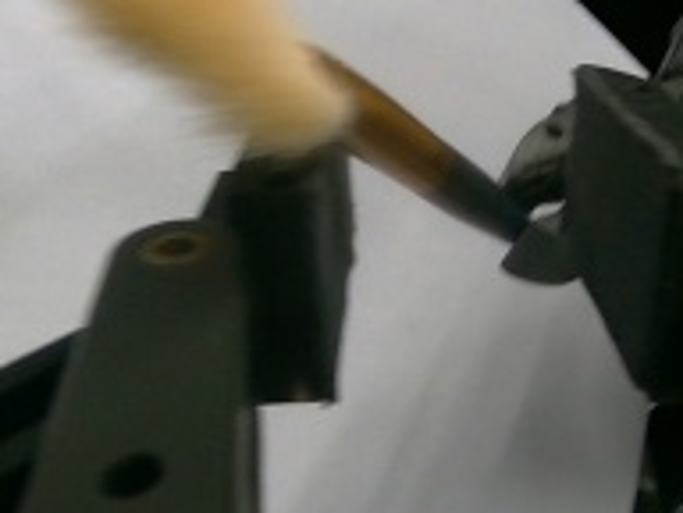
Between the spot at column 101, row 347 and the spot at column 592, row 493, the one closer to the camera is the spot at column 101, row 347.
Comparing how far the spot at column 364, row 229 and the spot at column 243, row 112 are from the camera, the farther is the spot at column 364, row 229.
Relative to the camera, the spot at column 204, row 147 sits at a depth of 0.248 m.
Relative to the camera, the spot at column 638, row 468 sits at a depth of 0.288 m.
